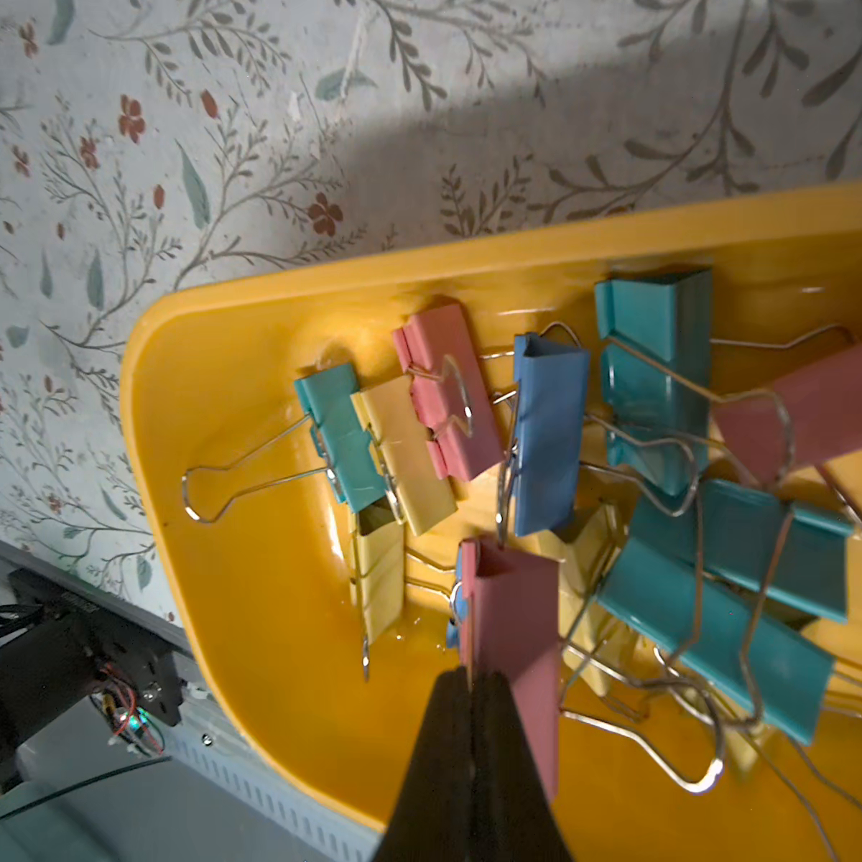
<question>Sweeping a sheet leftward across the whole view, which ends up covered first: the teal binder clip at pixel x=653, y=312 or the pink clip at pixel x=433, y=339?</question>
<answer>the teal binder clip</answer>
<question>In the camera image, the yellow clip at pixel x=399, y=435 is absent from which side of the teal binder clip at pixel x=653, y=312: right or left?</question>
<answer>right</answer>
